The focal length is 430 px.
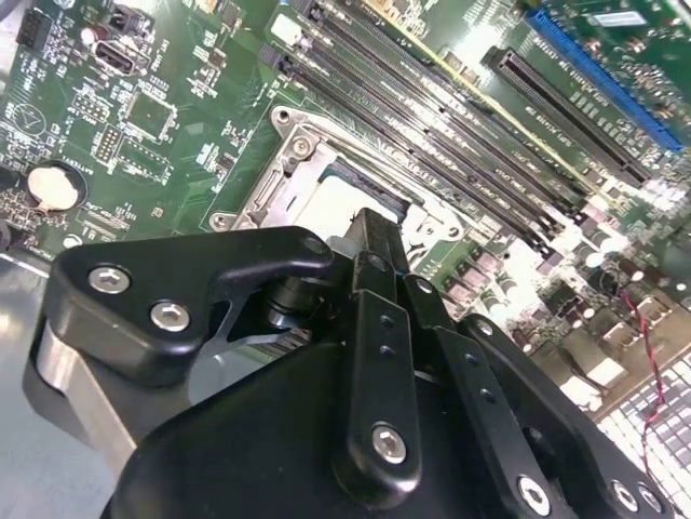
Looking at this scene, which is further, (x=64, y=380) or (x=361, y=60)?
(x=361, y=60)

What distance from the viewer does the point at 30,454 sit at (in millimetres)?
264

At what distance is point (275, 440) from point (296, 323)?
0.159 feet

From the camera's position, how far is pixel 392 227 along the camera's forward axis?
6.12 inches

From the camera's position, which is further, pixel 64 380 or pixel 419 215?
pixel 419 215

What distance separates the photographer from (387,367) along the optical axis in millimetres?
79

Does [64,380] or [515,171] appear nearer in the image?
[64,380]

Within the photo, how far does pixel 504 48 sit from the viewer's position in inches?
6.72

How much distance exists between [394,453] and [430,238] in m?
0.15

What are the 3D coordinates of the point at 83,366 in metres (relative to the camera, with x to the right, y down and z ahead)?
(-0.041, 0.017, 0.067)

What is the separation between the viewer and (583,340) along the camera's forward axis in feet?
0.76

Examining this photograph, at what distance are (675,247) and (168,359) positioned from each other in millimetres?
249

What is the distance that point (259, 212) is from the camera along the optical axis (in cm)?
19.3

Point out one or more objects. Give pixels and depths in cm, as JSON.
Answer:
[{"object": "cpu", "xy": [328, 199], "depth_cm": 18.9}]

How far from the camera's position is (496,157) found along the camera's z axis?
0.19 meters

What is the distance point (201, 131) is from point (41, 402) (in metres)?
0.13

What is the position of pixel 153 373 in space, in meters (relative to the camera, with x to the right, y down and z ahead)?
(-0.030, 0.018, 0.067)

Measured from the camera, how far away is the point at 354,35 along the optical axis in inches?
6.44
